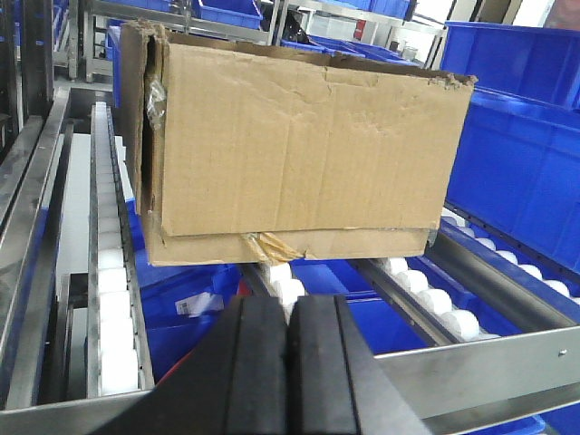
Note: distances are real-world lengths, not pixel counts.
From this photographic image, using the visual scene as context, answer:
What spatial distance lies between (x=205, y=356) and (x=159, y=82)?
298 mm

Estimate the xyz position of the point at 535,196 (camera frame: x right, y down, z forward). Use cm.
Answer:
(35.2, -0.2, 62.8)

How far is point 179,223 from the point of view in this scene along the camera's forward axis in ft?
1.27

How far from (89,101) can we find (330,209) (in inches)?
28.78

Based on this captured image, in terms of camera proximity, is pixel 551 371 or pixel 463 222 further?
pixel 463 222

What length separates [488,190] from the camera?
705 mm

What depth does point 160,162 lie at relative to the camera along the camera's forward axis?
364 millimetres

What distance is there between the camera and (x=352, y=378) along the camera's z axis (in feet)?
0.26

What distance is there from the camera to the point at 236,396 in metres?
0.07

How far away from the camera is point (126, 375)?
28.8cm

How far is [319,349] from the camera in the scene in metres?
0.09

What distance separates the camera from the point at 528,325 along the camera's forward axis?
459mm

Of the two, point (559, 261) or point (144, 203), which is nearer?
point (144, 203)

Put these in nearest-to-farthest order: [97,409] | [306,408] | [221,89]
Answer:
[306,408], [97,409], [221,89]

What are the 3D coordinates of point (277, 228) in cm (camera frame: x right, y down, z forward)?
(-0.2, 3.0, 43.0)

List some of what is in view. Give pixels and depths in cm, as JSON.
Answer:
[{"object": "large creased brown cardboard box", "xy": [299, 144], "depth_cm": 40.4}, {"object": "flatter brown cardboard box", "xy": [273, 245], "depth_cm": 43.4}]

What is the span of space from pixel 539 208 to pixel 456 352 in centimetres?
37.5

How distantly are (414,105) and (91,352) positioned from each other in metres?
0.34
